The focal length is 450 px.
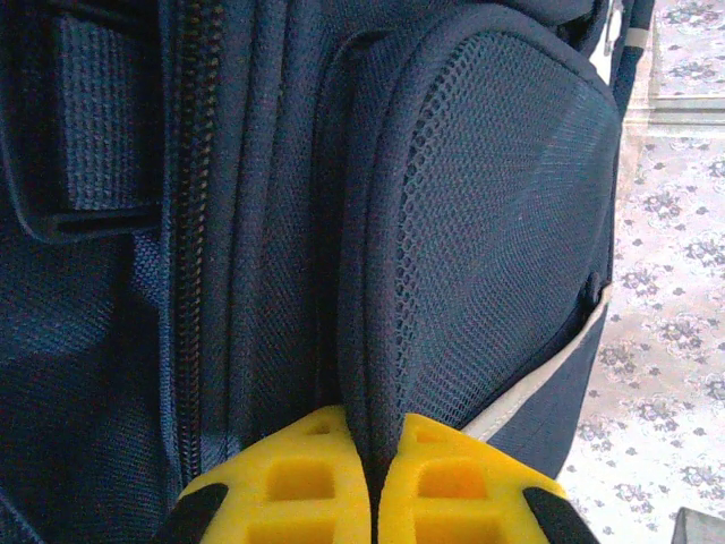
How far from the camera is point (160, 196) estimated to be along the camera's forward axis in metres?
0.072

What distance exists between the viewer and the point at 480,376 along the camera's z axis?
0.418ft

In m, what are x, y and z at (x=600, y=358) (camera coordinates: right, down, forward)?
(0.357, 0.128, 0.652)

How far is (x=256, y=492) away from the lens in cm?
6.2

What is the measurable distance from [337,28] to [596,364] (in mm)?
698

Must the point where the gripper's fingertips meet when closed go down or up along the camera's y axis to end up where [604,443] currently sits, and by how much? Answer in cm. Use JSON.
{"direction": "down", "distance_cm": 21.1}

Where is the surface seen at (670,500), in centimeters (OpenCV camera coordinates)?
(41.1, 30.2, 58.3)

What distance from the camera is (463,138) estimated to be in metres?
0.092

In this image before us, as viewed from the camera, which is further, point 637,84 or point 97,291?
point 637,84

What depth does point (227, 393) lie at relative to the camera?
0.080 m

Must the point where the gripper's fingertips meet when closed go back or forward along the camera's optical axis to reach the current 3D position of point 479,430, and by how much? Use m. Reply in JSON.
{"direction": "forward", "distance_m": 0.036}

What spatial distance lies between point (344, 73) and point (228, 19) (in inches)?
0.97

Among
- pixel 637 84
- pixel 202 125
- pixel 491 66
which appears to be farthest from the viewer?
pixel 637 84

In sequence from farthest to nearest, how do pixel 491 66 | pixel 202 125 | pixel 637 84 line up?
pixel 637 84 > pixel 491 66 > pixel 202 125

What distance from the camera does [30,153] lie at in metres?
0.059

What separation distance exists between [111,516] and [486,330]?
3.84 inches

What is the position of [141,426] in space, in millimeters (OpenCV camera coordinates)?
(-42, 30, 85)

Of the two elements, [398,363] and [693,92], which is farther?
[693,92]

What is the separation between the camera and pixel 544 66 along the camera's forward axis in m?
0.114

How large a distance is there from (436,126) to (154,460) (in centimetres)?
8.4

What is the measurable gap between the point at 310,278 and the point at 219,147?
3.1 centimetres

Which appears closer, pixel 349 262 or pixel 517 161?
pixel 349 262

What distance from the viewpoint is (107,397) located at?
0.268ft

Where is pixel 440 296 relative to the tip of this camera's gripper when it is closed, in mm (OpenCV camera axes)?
(16, -29, 5)

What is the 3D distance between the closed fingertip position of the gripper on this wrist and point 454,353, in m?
0.033

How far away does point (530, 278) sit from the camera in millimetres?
140

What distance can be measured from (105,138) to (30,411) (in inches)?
1.86
